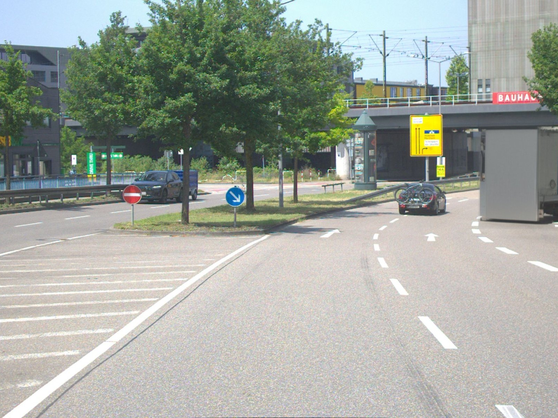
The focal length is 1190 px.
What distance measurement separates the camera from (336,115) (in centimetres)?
5892

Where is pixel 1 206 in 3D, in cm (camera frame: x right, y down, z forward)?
(-1121, -12, 4841)

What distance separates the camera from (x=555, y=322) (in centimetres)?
1428

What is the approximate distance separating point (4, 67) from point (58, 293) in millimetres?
36975

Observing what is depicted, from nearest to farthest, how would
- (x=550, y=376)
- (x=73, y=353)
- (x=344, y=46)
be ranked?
(x=550, y=376) → (x=73, y=353) → (x=344, y=46)

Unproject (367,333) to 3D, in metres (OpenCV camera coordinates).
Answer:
(0.95, 1.33, 12.85)

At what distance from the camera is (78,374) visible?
9.61 m

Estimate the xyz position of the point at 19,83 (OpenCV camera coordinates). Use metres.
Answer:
(-11.04, -5.33, 50.87)

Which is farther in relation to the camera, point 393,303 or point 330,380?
point 393,303

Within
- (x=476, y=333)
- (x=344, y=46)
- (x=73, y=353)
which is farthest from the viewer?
(x=344, y=46)

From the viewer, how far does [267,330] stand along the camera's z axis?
1290 centimetres

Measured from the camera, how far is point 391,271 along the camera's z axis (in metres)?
22.2

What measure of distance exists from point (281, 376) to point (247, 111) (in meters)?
28.0

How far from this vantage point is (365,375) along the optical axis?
9.84 meters

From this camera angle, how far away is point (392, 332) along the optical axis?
1302 cm

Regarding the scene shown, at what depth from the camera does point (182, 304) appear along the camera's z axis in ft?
50.7

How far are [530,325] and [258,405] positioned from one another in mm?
6212

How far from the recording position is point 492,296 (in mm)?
17535

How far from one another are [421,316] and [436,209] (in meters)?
38.7

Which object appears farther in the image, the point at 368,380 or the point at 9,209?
the point at 9,209

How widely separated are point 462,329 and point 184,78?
2303cm

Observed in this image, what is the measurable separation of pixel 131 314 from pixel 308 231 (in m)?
23.4

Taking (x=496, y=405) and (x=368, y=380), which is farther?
(x=368, y=380)
